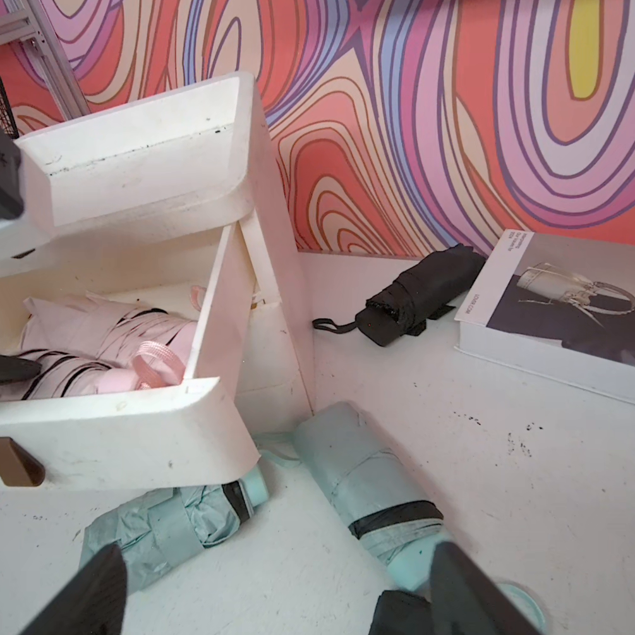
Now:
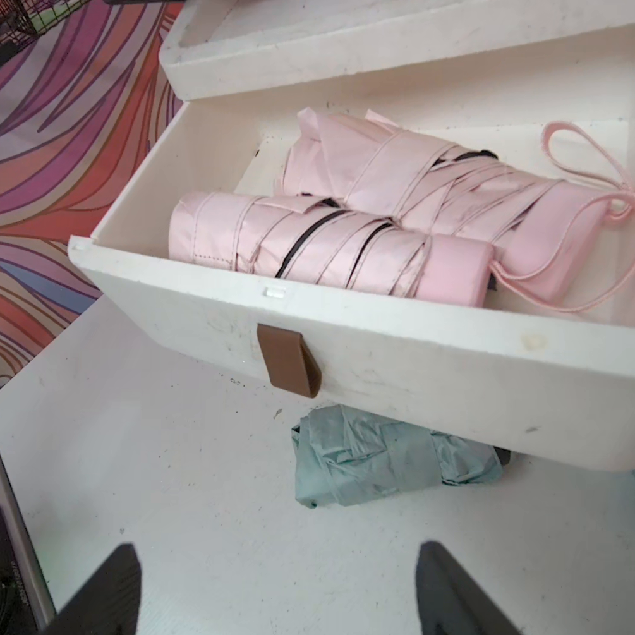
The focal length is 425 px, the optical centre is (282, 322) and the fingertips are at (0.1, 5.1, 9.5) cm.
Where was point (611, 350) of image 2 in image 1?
[155, 396]
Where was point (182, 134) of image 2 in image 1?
out of view
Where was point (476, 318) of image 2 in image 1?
[96, 400]
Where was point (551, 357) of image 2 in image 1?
[128, 411]
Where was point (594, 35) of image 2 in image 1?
[193, 233]
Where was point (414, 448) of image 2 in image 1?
[174, 522]
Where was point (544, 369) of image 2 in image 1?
[129, 419]
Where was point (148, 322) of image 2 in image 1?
out of view
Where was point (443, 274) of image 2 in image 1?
[108, 386]
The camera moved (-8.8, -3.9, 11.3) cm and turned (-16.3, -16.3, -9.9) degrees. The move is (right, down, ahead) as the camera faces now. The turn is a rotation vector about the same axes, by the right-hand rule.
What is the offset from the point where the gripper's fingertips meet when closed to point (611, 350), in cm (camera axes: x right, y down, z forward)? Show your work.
In image 1: (155, 396)
Lens distortion: small
With the camera's turn undone = (155, 396) rotated by (16.3, 16.3, 9.9) degrees = (280, 262)
Parallax in x = 280 - 611 = -331 px
Pixels from centre = 280 - 282 = -2 px
Depth = (focal length × move right - pixels from centre × move ahead) / parallax = (425 × (-8.8) - (-2) × 11.3) / (-331) = (-3740 - (-22.6)) / (-331) = -3717.4 / (-331) = 11.2 cm
Right of the camera = (x - centre x) × depth / focal length = (611 - 282) × 11.2 / 425 = 8.7 cm
Down from the camera = (y - centre y) × depth / focal length = (350 - 322) × 11.2 / 425 = 0.7 cm
From the fingertips = (right, down, depth) - fingertips = (8.7, 0.7, 11.2) - (0.1, 5.1, 9.5) = (8.6, -4.4, 1.7) cm
Between the fingers? no
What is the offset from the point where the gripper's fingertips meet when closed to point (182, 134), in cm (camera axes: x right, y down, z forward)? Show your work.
In image 1: out of view, so can't triangulate
Depth ≈ 26.0 cm
Right of the camera ≈ -6.1 cm
Down from the camera ≈ -10.7 cm
From the fingertips = (right, down, depth) - fingertips = (-6.1, -10.7, 26.0) - (0.1, 5.1, 9.5) = (-6.2, -15.8, 16.5) cm
Between the fingers? no
